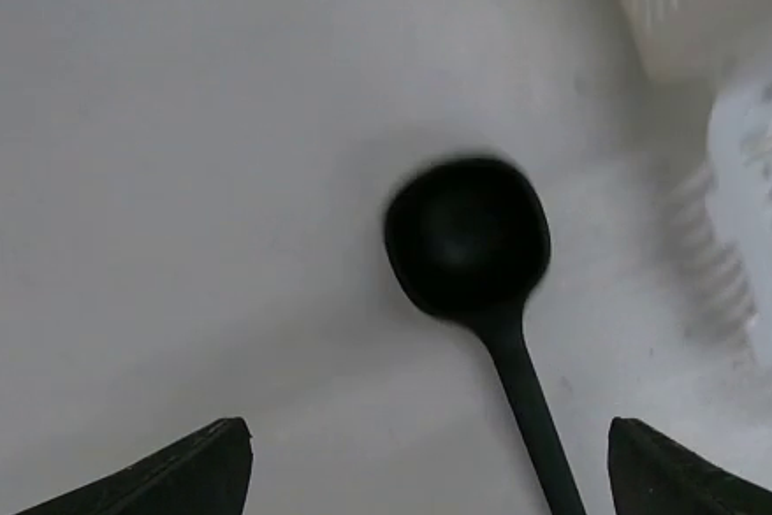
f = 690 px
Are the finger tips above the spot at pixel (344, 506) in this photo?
Yes.
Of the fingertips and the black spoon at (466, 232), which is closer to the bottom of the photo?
The fingertips are closer to the bottom edge than the black spoon at (466, 232).
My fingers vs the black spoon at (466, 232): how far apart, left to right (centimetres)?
Measured sideways from the fingers, the position of the black spoon at (466, 232) is 1.1 cm right.
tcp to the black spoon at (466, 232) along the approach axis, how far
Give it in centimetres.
The remaining forward travel before the fingers are even with the black spoon at (466, 232) is 7.5 cm.
